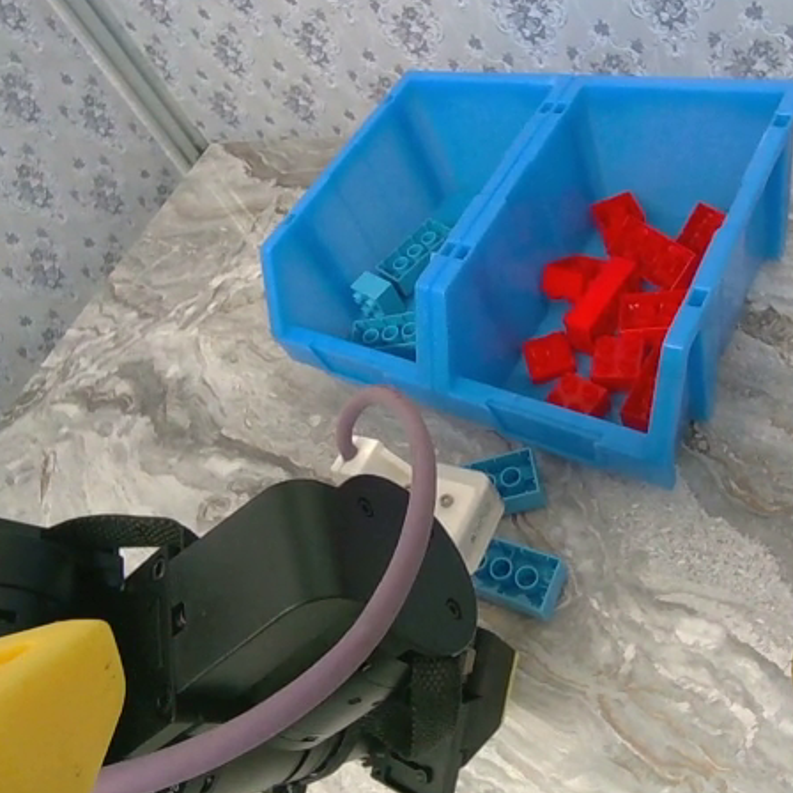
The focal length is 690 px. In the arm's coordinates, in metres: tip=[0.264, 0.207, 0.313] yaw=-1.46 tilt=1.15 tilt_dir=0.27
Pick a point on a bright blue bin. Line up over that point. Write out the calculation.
Bright blue bin: pixel (576, 140)
Spot straight below the gripper: below the image
Error right in the image ≈ 0.027 m
Error up in the image ≈ 0.404 m
Image right, in the arm's axes = (cos(yaw), sin(yaw)) = (cos(-1.46), sin(-1.46)) = (0.111, -0.994)
Image up, in the arm's axes = (-sin(yaw), cos(yaw)) = (0.994, 0.111)
Move = error right × image right + error up × image up = 0.027 × (0.111, -0.994) + 0.404 × (0.994, 0.111) = (0.405, 0.018) m
Target = tip + move = (0.264, 0.207) + (0.405, 0.018) = (0.669, 0.225) m
Distance to move = √(0.405² + 0.018²) = 0.405 m
Lined up already (within 0.02 m)? 0.405 ≥ 0.02, so no
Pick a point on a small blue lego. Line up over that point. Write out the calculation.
Small blue lego: pixel (512, 471)
Spot straight below the gripper: below the image
Error right in the image ≈ -0.056 m
Error up in the image ≈ 0.194 m
Image right, in the arm's axes = (cos(yaw), sin(yaw)) = (cos(-1.46), sin(-1.46)) = (0.111, -0.994)
Image up, in the arm's axes = (-sin(yaw), cos(yaw)) = (0.994, 0.111)
Move = error right × image right + error up × image up = -0.056 × (0.111, -0.994) + 0.194 × (0.994, 0.111) = (0.187, 0.077) m
Target = tip + move = (0.264, 0.207) + (0.187, 0.077) = (0.451, 0.284) m
Distance to move = √(0.187² + 0.077²) = 0.202 m
Lined up already (within 0.02 m)? 0.202 ≥ 0.02, so no
